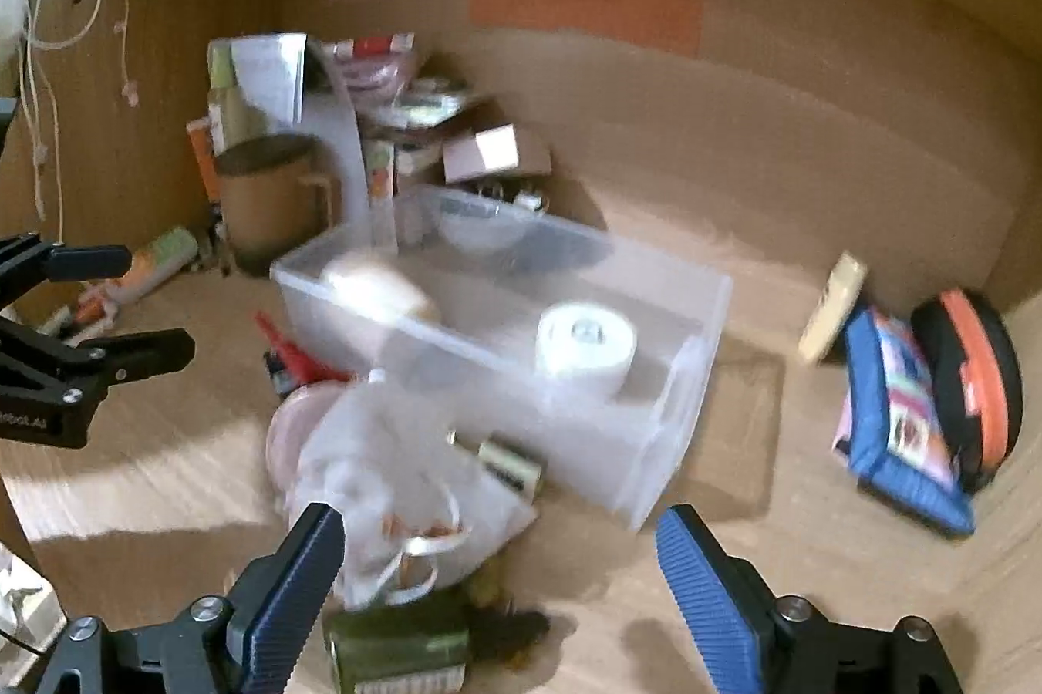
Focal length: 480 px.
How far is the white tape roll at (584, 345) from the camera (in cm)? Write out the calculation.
Physical size ≈ 6.3 cm
Edge pixels: (538, 328), (630, 364)
Size in the image = √((630 − 538)² + (364 − 328)²) = 99 px
Distance = focal length × physical size ÷ size in the image = 480 × 6.3 ÷ 99 = 30.5 cm
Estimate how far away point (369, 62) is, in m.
0.340
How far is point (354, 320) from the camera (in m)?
0.259
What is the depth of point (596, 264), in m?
0.333
